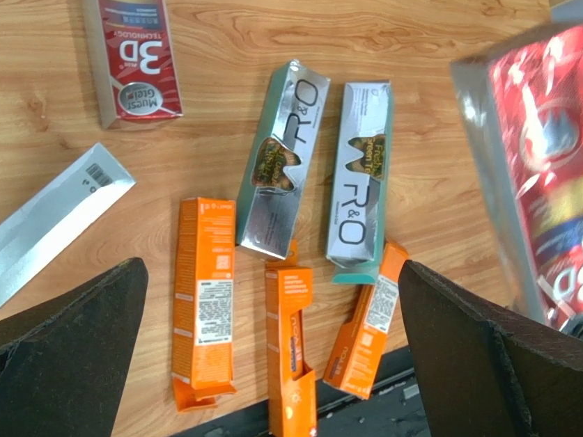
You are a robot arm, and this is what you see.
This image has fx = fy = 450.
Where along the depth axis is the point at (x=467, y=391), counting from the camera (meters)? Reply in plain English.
Relative to the camera, the point at (x=467, y=391) sits at a depth of 0.099 m.

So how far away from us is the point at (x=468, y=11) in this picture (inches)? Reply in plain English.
From the lens, the point at (x=468, y=11) is about 25.1 in away.

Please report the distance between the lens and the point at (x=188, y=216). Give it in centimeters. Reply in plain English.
The distance from the camera to the point at (x=188, y=216) is 38.5 cm.

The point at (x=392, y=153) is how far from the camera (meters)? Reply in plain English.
Along the camera's viewing axis, the point at (x=392, y=153) is 0.544 m out.

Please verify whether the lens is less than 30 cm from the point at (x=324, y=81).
No.

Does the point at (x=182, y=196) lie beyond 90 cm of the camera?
No.

